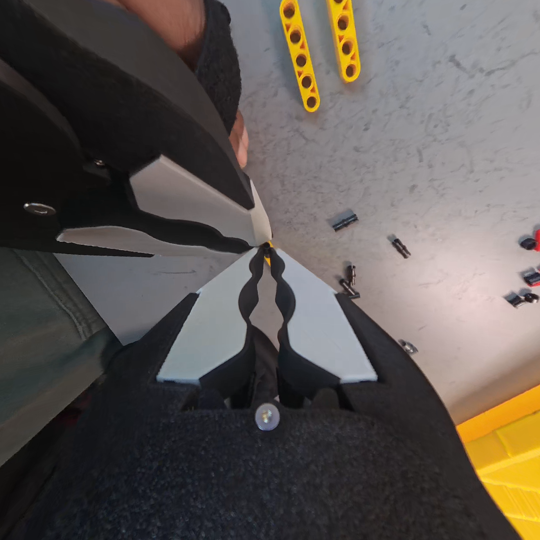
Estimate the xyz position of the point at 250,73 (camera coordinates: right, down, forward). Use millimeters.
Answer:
(-10, -95, 110)

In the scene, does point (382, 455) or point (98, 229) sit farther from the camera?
point (98, 229)

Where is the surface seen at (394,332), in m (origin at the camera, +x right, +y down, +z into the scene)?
(0.113, 0.056, 0.206)

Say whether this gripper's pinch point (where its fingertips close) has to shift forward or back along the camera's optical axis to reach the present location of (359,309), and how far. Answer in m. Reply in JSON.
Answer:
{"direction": "back", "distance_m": 0.066}

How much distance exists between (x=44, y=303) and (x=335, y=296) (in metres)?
0.210

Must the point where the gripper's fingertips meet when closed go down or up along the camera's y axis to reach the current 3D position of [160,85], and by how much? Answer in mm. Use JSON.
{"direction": "up", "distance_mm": 20}

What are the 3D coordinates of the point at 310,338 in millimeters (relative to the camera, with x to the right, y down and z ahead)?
(13, 23, 75)

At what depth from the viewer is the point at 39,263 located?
165 mm

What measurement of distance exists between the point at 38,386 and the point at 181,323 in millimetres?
184

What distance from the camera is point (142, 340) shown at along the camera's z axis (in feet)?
0.243

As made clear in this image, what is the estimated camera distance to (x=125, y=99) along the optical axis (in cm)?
4.1

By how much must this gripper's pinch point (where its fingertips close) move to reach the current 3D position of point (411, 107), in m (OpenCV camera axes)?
(0.071, -0.068, -0.038)

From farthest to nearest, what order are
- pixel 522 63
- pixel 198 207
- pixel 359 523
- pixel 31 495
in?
pixel 31 495, pixel 522 63, pixel 198 207, pixel 359 523

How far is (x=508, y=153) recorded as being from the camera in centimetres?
12.3

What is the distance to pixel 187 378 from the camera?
0.063 metres

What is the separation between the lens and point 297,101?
0.115 m

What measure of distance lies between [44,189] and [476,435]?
42.1cm

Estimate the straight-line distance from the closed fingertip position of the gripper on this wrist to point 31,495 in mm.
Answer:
316

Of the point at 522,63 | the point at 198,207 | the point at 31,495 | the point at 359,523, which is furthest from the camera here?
the point at 31,495

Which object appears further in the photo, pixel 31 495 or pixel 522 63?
pixel 31 495

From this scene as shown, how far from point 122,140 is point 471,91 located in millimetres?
154

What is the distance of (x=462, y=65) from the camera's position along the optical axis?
105 millimetres

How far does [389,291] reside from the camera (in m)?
0.180

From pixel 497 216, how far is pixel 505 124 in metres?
0.054

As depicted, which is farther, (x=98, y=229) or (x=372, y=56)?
(x=372, y=56)

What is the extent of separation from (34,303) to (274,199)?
0.609ft

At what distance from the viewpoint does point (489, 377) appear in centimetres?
23.5
